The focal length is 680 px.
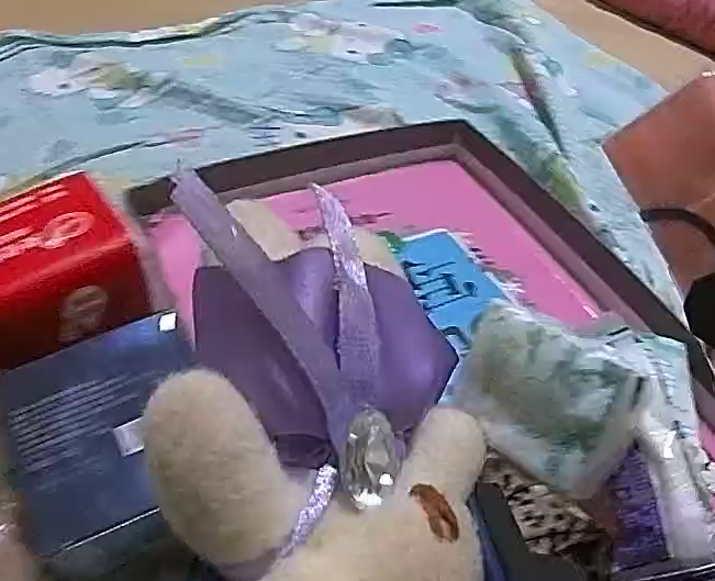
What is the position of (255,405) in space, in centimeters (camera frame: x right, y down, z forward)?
(-1.5, 1.7, 9.6)

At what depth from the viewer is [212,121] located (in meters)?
0.458

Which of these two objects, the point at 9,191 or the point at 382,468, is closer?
the point at 382,468

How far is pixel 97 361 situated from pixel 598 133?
1.337 ft

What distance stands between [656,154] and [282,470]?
0.144 meters

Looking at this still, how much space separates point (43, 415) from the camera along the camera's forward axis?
0.207 meters

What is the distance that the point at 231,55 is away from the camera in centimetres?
52.8

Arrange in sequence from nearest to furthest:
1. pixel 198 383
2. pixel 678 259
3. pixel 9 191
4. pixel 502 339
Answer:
1. pixel 198 383
2. pixel 678 259
3. pixel 502 339
4. pixel 9 191

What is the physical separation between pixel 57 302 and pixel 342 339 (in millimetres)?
164

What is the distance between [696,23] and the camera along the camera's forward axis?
2.235 feet

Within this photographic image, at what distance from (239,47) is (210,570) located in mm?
516

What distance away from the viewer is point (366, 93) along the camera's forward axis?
0.501 m

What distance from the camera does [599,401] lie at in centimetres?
23.2

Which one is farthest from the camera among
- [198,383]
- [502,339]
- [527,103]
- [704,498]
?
[527,103]

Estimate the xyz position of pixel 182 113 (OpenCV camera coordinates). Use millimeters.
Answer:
(-125, -128, 462)

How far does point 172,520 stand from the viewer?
0.292 feet

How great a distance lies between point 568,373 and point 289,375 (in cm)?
17.1

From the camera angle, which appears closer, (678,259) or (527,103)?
(678,259)

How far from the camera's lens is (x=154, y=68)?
1.650 feet

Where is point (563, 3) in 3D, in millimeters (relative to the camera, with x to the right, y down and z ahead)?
(246, -345, 730)

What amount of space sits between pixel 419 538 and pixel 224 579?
2.9 centimetres

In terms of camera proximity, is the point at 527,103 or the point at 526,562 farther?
the point at 527,103

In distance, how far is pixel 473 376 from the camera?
0.907ft
